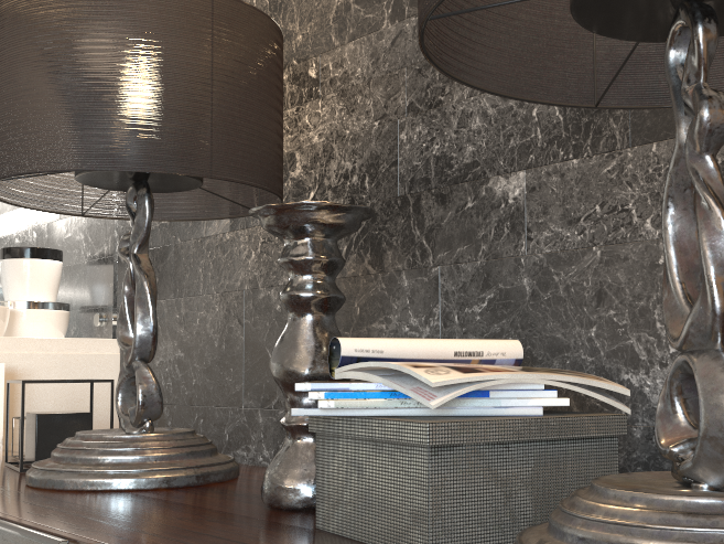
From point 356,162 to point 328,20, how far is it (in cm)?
34

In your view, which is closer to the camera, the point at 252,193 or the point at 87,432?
the point at 87,432

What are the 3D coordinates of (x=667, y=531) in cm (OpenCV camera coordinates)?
(28, 24, 86)

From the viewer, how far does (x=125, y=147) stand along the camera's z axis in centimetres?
177

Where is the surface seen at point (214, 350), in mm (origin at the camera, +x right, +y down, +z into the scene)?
(-364, 195, 2426)

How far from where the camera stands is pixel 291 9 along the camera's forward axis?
2246mm

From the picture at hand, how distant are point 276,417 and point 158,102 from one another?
77 centimetres

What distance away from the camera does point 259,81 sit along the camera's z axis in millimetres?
1941

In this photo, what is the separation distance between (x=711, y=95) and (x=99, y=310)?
226cm

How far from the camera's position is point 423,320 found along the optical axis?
6.00ft

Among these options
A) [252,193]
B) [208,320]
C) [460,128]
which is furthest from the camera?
[208,320]

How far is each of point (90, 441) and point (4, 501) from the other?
0.77 ft

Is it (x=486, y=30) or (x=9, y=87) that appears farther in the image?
(x=9, y=87)

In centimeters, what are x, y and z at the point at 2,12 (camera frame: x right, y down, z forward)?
(-67, -49, 189)

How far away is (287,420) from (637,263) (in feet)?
1.99

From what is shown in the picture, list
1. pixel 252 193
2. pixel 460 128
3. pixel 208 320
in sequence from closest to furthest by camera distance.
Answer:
pixel 460 128 → pixel 252 193 → pixel 208 320

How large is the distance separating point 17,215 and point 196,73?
74.5 inches

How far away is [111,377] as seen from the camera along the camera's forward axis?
2.82 meters

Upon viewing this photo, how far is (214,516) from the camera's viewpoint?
57.5 inches

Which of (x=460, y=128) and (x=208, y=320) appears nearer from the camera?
(x=460, y=128)

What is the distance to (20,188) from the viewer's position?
2159 millimetres

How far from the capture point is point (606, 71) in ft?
4.38

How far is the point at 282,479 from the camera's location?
152cm
